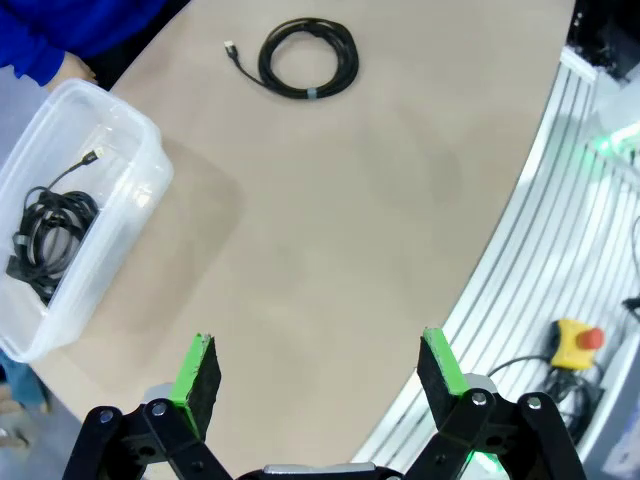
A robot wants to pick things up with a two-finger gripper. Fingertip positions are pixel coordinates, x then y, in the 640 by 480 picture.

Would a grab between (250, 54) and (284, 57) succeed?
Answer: Yes

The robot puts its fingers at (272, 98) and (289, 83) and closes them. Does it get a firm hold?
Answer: Yes

